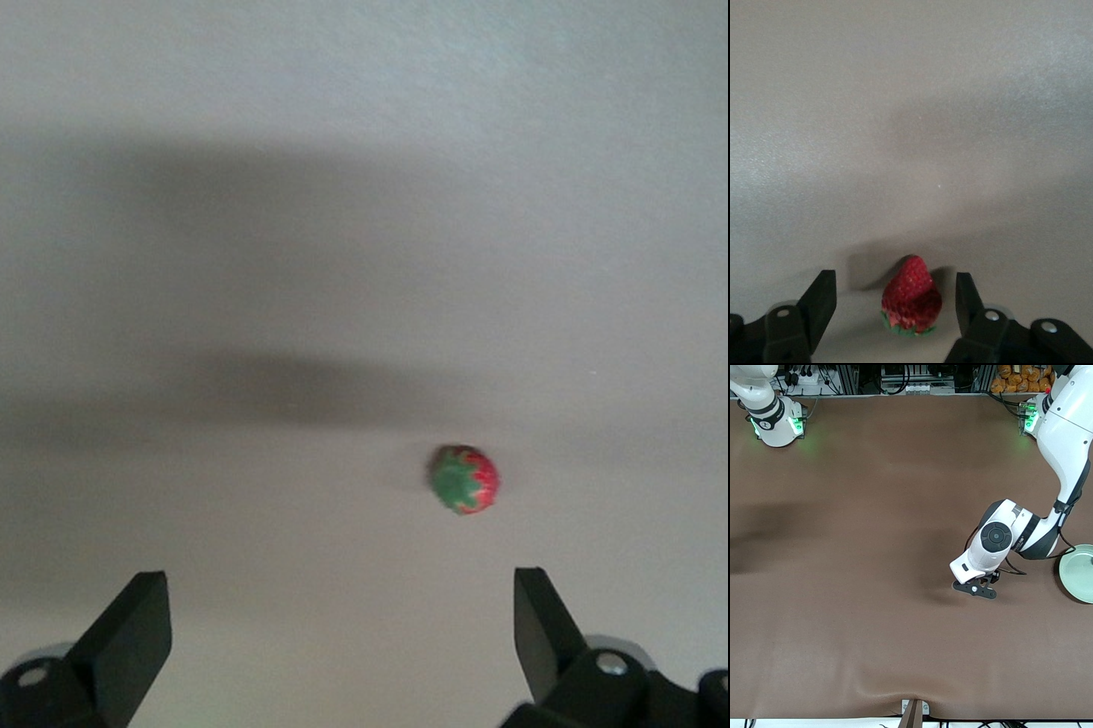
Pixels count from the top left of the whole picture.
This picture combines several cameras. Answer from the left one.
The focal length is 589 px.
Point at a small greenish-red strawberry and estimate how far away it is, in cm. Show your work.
Location: (463, 481)
Edges: (435, 450), (490, 506)
Size in the image = sqrt((490 - 435)^2 + (506 - 450)^2) = 78 px
Actual size ≈ 3.9 cm
Distance from the camera = focal length * actual size / size in the image = 589 * 3.9 / 78 = 29.4 cm
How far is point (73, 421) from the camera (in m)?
0.283
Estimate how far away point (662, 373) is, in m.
0.287
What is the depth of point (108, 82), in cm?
22.7
